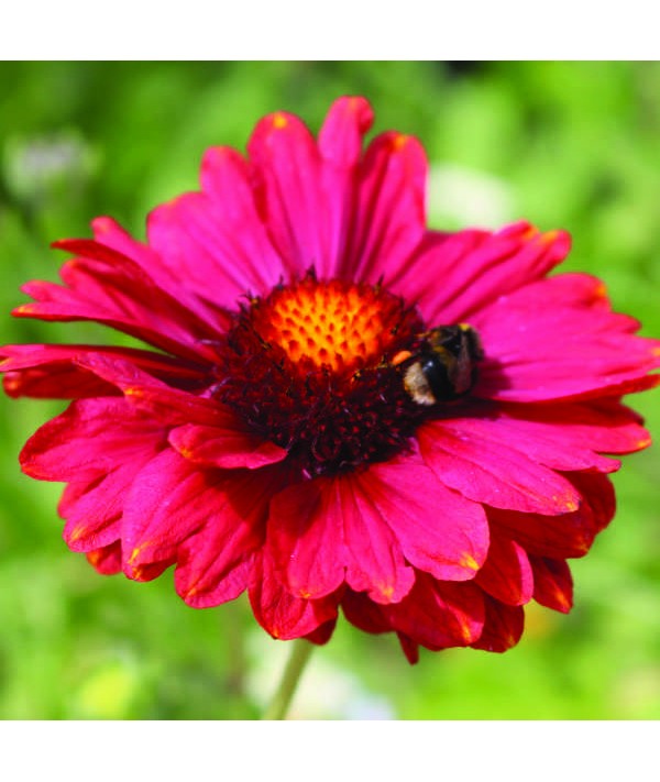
Q1. Let me know whether the flower disc florets at [321, 372] exceeds 6 centimeters in width. Yes or no?
A1. No

